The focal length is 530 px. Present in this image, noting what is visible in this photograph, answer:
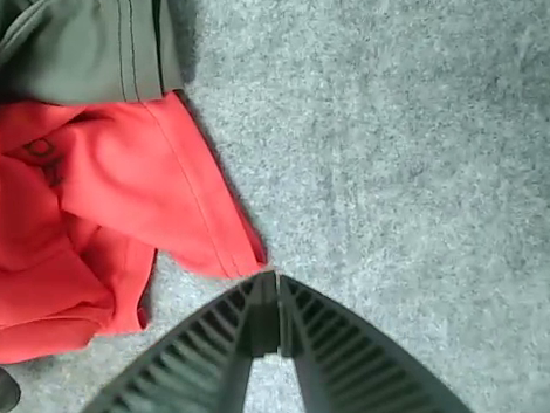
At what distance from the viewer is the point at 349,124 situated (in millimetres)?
259

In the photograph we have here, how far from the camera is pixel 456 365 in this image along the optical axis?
254mm

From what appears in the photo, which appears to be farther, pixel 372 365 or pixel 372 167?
pixel 372 167

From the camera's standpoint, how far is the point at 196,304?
28.9 cm

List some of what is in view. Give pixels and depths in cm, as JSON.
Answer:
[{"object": "crumpled red shirt", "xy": [66, 219], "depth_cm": 28.1}, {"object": "dark olive shirt", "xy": [54, 20], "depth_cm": 26.3}]

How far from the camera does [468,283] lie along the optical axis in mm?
250

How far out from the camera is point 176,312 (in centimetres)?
29.2

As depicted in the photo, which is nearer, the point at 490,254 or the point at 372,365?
the point at 372,365

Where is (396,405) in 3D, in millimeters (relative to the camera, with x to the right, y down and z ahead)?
(20, 33, 86)

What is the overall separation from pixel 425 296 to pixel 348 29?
0.136m

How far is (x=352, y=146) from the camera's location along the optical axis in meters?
0.260

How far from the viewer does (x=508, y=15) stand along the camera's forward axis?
237mm

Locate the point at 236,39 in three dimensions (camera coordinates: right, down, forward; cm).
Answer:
(-1.9, -8.6, 27.1)

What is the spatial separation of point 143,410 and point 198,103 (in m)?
0.211

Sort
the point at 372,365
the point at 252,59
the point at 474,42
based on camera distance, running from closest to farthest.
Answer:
the point at 372,365
the point at 474,42
the point at 252,59

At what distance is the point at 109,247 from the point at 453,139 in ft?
0.614

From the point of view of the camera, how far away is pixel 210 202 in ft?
0.882

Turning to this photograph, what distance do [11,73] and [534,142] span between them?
254mm
